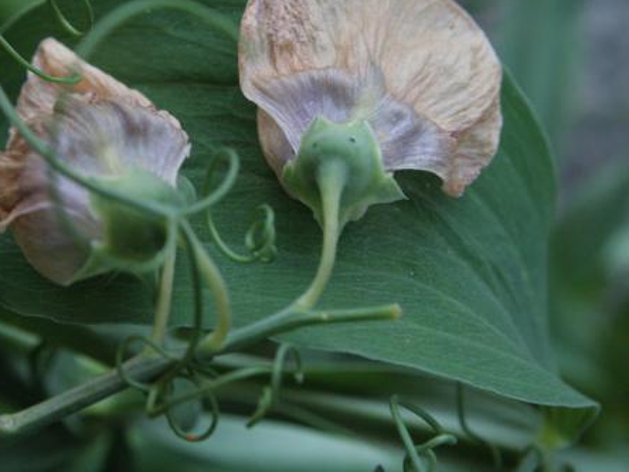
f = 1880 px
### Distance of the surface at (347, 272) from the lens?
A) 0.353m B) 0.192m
B

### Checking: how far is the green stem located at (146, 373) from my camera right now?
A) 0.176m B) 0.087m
A

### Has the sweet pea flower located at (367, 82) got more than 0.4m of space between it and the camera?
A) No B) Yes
A

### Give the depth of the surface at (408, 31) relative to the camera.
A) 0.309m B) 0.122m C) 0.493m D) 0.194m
D

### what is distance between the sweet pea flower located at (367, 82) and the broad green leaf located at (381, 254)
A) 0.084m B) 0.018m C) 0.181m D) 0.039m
B

